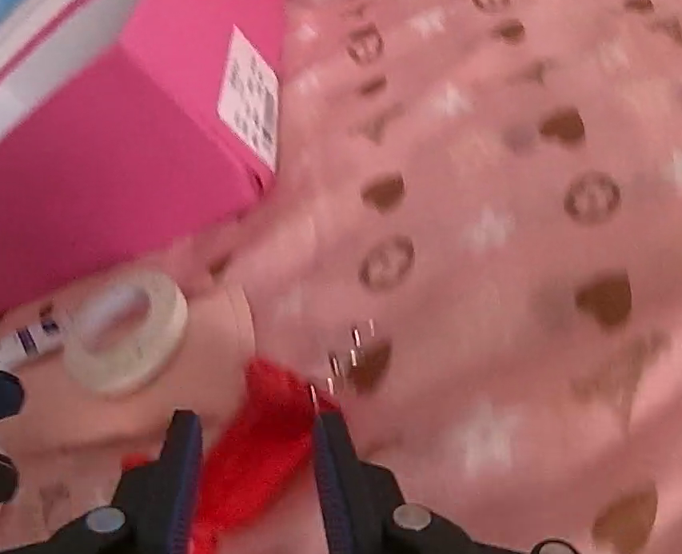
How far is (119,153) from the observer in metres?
0.197

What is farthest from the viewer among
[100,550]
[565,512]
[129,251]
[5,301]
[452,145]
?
[5,301]

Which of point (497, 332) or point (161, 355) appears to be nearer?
point (497, 332)

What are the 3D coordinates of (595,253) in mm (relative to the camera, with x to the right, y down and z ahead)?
(81, -8, 141)

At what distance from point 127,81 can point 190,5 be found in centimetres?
6.9

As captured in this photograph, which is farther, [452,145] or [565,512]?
[452,145]

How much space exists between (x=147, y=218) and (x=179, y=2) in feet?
0.363

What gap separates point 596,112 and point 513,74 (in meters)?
0.047

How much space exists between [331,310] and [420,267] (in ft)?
0.116

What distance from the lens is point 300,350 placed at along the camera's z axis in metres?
0.172

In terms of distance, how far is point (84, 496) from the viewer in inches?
6.95

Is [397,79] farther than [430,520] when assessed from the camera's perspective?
Yes

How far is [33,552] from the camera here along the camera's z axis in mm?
58

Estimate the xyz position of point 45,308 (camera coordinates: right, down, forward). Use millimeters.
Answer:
(-197, 19, 286)

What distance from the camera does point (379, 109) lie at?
0.226 meters

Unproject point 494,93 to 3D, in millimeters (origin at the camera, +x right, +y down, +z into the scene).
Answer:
(70, -80, 200)

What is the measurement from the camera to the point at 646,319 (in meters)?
0.120

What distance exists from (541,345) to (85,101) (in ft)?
0.618

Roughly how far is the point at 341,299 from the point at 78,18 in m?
0.374

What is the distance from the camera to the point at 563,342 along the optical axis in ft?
0.426

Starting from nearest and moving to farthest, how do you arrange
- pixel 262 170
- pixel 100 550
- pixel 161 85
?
pixel 100 550 < pixel 161 85 < pixel 262 170

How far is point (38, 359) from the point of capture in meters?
0.223

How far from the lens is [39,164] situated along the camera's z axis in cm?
19.6
